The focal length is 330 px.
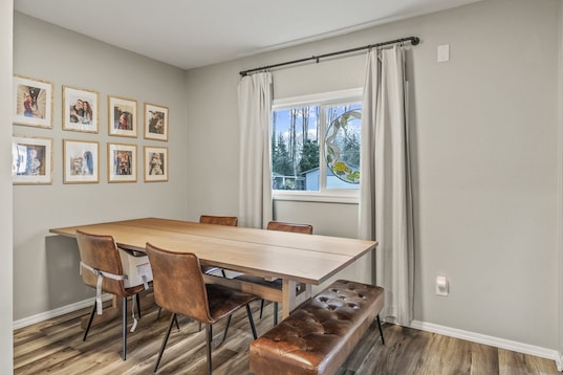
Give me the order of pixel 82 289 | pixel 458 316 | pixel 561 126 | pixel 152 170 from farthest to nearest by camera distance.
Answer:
1. pixel 152 170
2. pixel 82 289
3. pixel 458 316
4. pixel 561 126

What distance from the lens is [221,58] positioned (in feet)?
12.4

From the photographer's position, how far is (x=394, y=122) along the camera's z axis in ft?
8.98

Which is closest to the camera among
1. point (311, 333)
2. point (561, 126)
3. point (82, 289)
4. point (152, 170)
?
point (311, 333)

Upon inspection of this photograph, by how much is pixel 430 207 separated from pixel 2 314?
295cm

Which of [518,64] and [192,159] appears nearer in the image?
[518,64]

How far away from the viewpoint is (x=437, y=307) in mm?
2693

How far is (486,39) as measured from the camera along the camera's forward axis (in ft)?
8.06

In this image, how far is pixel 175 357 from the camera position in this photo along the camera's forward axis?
2.35m

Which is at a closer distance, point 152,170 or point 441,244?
point 441,244

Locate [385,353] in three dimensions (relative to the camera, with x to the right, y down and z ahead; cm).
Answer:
(74, 118, 238)

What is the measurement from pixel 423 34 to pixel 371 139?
3.10 ft

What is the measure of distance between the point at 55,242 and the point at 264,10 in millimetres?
2747

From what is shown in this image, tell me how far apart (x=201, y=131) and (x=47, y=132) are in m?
1.61

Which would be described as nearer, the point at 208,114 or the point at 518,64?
the point at 518,64

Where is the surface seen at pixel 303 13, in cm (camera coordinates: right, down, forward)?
(18, -143, 269)

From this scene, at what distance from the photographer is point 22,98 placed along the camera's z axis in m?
2.78

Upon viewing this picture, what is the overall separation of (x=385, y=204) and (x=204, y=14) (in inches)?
86.3

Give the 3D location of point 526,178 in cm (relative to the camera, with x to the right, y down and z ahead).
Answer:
(175, -6, 234)

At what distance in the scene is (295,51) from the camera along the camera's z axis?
3380 mm

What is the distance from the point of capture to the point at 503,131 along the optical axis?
2.41 m

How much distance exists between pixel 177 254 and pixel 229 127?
2.36m

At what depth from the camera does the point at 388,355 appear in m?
2.35
